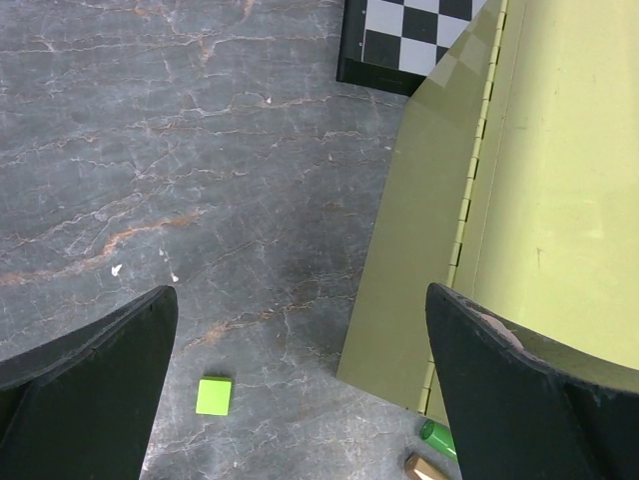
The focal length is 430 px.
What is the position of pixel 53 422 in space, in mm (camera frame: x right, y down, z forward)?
(-47, 32, 74)

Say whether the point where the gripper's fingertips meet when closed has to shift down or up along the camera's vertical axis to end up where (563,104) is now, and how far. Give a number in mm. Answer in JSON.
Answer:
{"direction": "up", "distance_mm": 89}

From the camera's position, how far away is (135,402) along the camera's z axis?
0.110 metres

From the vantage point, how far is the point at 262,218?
1.261 ft

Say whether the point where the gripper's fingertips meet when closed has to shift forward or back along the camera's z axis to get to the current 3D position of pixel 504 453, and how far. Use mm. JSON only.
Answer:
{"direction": "back", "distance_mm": 57}

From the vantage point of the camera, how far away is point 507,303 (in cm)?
19.5

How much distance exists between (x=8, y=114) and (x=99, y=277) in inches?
6.39

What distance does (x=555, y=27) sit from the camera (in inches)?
9.22

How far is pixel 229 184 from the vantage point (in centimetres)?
38.4

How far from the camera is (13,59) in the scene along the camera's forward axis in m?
0.367

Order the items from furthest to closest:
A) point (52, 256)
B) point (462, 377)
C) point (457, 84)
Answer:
point (52, 256) → point (457, 84) → point (462, 377)

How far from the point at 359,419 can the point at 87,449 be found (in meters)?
0.312

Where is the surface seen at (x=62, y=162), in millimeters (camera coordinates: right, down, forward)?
(-219, -66, 358)

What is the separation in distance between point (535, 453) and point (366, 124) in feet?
1.239

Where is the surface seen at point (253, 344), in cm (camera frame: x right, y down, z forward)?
(-5.6, 8.8, 36.1)

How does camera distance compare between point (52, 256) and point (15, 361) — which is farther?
point (52, 256)

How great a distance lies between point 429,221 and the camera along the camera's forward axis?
272 mm

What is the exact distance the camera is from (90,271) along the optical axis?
346 mm

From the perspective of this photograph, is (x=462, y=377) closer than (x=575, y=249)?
Yes

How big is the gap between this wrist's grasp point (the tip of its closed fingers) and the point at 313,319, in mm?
232

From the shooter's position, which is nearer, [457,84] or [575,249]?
[575,249]

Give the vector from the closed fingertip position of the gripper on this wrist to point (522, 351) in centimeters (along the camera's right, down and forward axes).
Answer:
(4.8, 0.4, -6.0)

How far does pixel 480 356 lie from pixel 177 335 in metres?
0.295

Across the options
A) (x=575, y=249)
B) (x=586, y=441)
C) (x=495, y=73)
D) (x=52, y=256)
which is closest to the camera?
(x=586, y=441)

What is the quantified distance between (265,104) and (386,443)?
1.058 feet

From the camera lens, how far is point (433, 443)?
365 mm

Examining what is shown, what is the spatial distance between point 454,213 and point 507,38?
10.8cm
